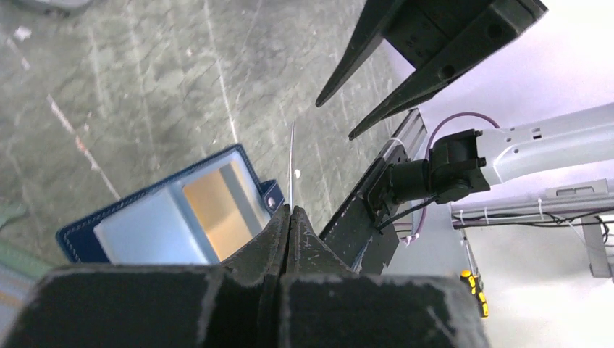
1. is the point located at x=292, y=163 behind the spot at x=382, y=125 depth-wise
Write 1 for yes and 0 for no.
0
2. Compared with the spot at x=27, y=172, is the spot at x=282, y=143 closer to the camera? Write 1 for yes and 0 for no.
0
3. Please verify whether the lens is less than 10 centimetres from the spot at x=207, y=199. Write 1 for yes and 0 for no.
0
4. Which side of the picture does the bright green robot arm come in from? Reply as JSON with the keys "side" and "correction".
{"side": "right", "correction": "The robot arm is white and black, not bright green."}
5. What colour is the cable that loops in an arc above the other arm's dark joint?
The looping cable is purple.
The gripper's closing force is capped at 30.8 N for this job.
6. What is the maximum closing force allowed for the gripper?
30.8 N
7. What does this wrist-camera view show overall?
A dark gripper points over a scuffed grey surface on which a blue-edged, box-like object rests. Another robot arm, with dark fingers of its own, reaches in from the right. Behind it are a pale wall and floor, with some cables running along the side.
8. the spot at x=473, y=127 vs the spot at x=260, y=275, which is further away
The spot at x=473, y=127.
